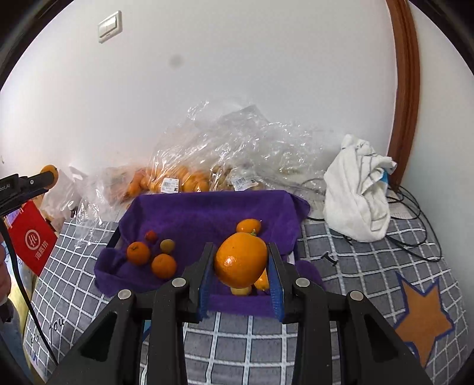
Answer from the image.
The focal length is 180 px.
**Question:** Does the orange located at [240, 258] measure less than 5 cm from side to side? Reply YES or NO.
**Answer:** YES.

**Question:** need distance the white cloth located at [356, 205] to the purple towel located at [193, 219]
Measure in cm. No need to be exact. Just the number.
**Answer:** 29

